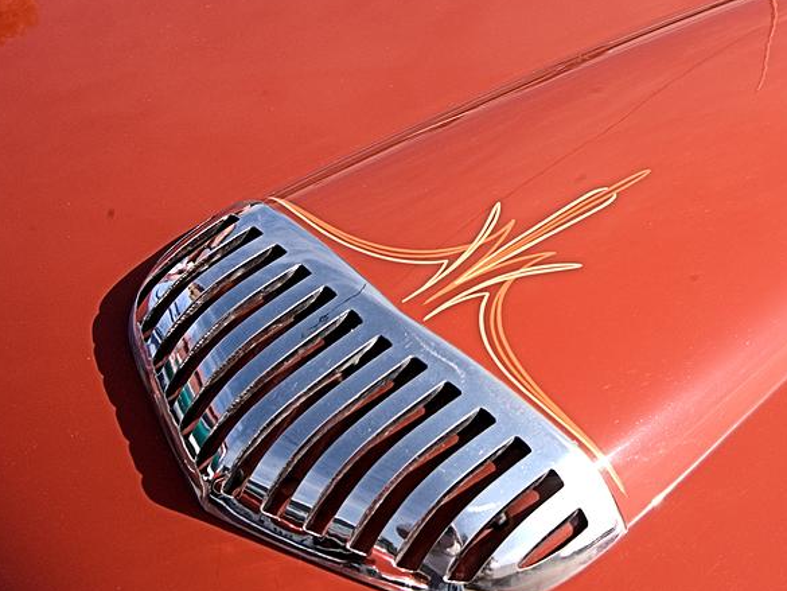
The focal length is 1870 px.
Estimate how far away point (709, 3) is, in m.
1.434
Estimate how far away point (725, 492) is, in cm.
106.5
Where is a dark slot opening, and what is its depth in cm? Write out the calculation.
Position in the image: (297, 412)
Endpoints: (223, 483), (380, 335)
Size in the image = sqrt((380 - 223)^2 + (483 - 335)^2) = 216 px
True size: about 12.3 cm
Depth = focal length * true size / size in the image = 1870 * 12.3 / 216 = 106.5 cm
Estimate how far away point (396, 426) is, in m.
1.059
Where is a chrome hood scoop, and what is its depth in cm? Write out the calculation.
Position in the image: (357, 426)
Endpoints: (147, 280), (575, 571)
Size in the image = sqrt((575 - 147)^2 + (571 - 280)^2) = 518 px
True size: about 29.3 cm
Depth = focal length * true size / size in the image = 1870 * 29.3 / 518 = 105.8 cm
